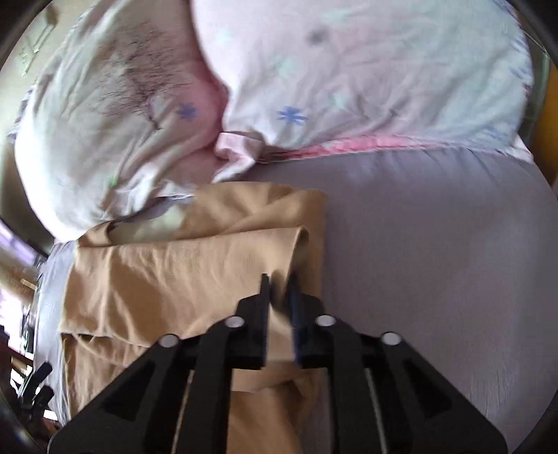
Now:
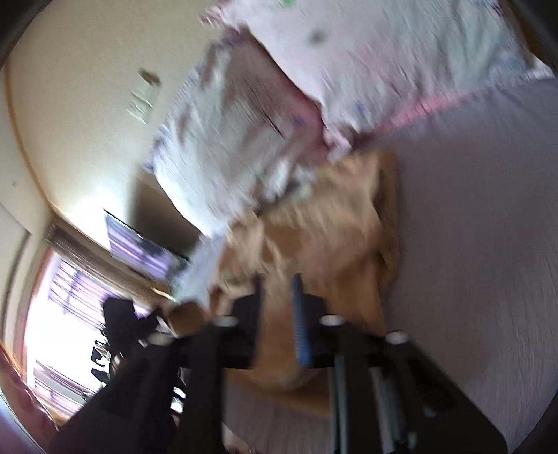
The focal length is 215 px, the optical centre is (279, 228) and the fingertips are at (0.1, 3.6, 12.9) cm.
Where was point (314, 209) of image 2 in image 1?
[183, 260]
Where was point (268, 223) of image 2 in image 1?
[116, 263]
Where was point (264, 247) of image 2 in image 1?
[111, 304]
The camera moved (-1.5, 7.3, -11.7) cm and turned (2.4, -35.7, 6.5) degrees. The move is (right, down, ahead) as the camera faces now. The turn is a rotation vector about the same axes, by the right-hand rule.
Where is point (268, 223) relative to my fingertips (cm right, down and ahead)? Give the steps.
In image 1: (116, 263)
Lens distortion: too large to triangulate
Estimated depth ~ 39.4 cm
Right of the camera ~ -2.2 cm
Down from the camera ~ -0.9 cm
From the fingertips = (right, down, depth) - fingertips = (-2.2, -0.9, 39.4) - (0.1, 3.6, 12.9) = (-2.3, -4.5, 26.5) cm
Is that point where the fingertips would close? no
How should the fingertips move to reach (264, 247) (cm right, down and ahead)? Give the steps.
In image 1: (111, 304)
Lens distortion: too large to triangulate
Estimated depth ~ 35.0 cm
Right of the camera ~ -2.6 cm
Down from the camera ~ 3.1 cm
From the fingertips = (right, down, depth) - fingertips = (-2.6, 3.1, 35.0) - (0.1, 3.6, 12.9) = (-2.7, -0.5, 22.1) cm
Is that point where the fingertips would close? no
